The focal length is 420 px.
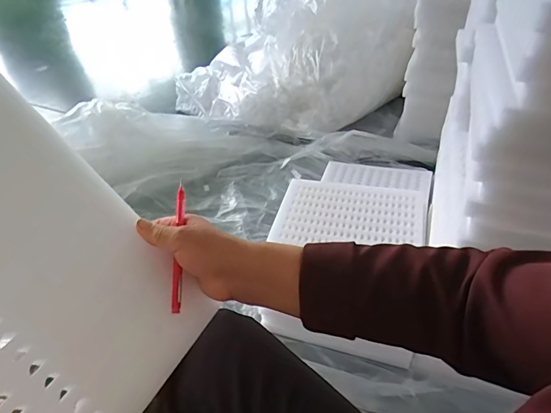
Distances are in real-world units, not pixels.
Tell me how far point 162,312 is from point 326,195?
71.5 cm

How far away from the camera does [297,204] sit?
41.47 inches

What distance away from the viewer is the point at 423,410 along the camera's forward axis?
0.798 metres

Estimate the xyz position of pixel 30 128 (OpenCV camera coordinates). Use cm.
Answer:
(-22.9, -7.3, 39.4)

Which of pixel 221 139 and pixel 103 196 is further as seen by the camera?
pixel 221 139

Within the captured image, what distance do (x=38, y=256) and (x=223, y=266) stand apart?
0.518 feet

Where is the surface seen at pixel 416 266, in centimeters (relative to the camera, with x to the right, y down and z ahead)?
(12.2, 5.2, 36.7)

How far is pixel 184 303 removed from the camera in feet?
1.360

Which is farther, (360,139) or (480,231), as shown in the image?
(360,139)

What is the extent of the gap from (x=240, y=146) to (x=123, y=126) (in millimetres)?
432

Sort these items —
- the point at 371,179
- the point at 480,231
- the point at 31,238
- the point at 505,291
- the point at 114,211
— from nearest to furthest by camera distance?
1. the point at 505,291
2. the point at 31,238
3. the point at 114,211
4. the point at 480,231
5. the point at 371,179

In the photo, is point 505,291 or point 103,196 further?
point 103,196

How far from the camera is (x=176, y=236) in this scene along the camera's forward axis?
0.396m

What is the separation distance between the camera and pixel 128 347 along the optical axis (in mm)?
372

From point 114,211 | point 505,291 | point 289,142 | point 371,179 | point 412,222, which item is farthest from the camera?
point 289,142

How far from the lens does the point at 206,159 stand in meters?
1.556

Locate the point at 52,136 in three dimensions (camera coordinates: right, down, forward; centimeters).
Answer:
(-21.5, -6.7, 40.5)

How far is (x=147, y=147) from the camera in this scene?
1.553m

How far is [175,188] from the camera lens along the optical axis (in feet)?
4.790

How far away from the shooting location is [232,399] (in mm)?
512

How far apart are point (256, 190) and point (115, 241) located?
1073 mm

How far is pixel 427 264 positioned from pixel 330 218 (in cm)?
63.2

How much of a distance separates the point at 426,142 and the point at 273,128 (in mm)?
579
